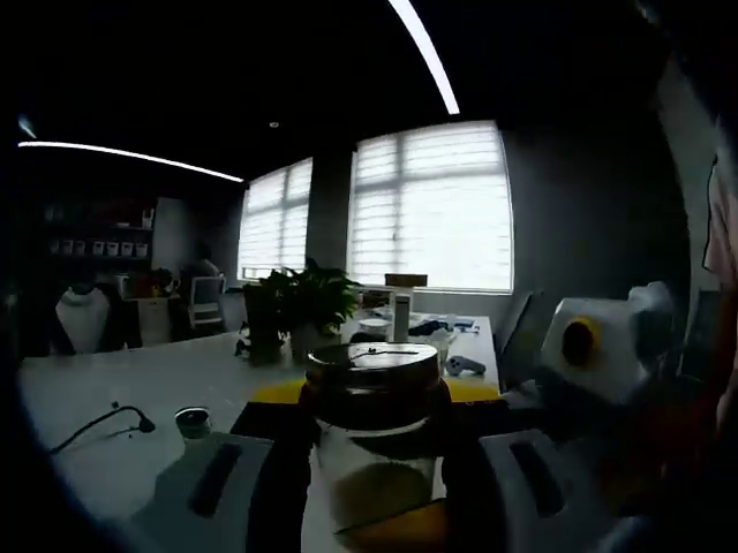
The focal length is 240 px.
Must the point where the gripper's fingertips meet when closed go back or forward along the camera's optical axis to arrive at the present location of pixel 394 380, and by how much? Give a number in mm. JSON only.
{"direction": "back", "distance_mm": 50}

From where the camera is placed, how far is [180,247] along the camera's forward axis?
359.8 cm

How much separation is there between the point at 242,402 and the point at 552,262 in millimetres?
2228

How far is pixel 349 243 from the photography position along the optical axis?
268.3 centimetres

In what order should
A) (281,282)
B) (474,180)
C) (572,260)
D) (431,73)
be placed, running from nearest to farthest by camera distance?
1. (281,282)
2. (431,73)
3. (572,260)
4. (474,180)

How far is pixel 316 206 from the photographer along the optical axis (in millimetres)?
2914

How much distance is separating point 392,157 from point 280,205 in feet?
5.987

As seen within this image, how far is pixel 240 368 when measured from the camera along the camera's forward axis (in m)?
0.662

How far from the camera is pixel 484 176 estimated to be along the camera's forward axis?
2052 millimetres

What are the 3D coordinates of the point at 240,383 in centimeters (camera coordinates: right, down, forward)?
(-38.6, 31.0, 55.9)

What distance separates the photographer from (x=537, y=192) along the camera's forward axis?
1736 millimetres

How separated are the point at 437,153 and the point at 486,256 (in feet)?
3.850

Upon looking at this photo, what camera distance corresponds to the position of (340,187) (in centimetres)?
274.3

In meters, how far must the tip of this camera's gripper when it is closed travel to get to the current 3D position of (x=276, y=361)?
0.782

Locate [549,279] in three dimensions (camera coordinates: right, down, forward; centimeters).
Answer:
(147.0, 4.7, 169.0)

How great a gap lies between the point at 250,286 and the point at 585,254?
7.827 ft

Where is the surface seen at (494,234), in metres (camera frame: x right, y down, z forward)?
(1.078, -0.363, 2.031)

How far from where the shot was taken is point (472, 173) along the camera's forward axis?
210.9 cm

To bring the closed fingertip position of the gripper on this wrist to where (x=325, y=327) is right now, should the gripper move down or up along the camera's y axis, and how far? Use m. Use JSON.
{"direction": "down", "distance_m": 0.141}

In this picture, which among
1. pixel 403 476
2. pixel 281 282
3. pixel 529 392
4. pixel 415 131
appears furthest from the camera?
pixel 415 131

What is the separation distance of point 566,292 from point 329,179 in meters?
2.861

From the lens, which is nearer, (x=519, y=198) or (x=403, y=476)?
(x=403, y=476)

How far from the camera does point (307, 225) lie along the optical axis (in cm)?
297.9

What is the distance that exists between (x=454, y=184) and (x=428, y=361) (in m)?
2.420

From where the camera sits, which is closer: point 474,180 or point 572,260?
point 572,260

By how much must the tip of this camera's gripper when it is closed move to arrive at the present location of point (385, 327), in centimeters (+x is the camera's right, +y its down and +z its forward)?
(4.2, 18.8, 93.1)
